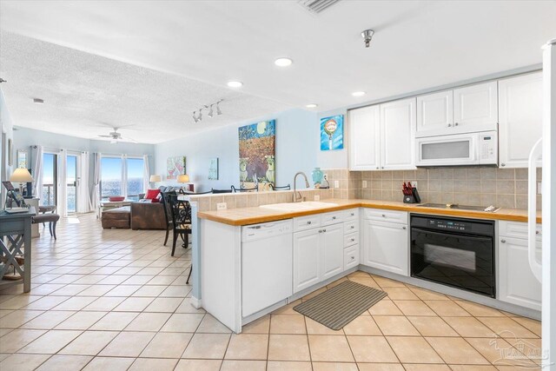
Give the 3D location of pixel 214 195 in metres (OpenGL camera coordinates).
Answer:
(-0.63, -0.09, -2.57)

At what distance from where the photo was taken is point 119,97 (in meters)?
4.52

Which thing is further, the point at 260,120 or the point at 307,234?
the point at 260,120

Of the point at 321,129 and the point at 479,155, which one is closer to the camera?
the point at 479,155

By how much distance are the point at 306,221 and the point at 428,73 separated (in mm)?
1896

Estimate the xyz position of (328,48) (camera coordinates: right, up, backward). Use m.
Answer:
(0.40, 1.09, -2.08)

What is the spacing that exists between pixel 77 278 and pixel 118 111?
3611mm

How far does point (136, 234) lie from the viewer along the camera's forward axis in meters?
5.76

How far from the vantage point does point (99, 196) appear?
30.7 ft

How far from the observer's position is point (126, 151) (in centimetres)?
1011

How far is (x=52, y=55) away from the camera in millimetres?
2926

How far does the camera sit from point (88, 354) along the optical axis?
1.82m

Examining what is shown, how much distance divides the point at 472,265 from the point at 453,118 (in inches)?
60.0

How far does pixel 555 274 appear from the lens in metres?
1.03

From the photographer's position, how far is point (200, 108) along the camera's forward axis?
207 inches

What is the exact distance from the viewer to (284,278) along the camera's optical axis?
7.84 ft

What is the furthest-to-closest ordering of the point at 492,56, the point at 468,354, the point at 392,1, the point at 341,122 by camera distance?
the point at 341,122 → the point at 492,56 → the point at 468,354 → the point at 392,1

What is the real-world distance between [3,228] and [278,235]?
2.82 metres

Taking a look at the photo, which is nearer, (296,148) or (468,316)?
(468,316)

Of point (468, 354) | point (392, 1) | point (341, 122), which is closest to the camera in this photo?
point (392, 1)

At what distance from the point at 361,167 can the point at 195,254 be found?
8.07 feet

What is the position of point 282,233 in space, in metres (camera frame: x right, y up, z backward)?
(0.04, -0.43, -2.35)

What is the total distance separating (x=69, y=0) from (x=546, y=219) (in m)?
2.58
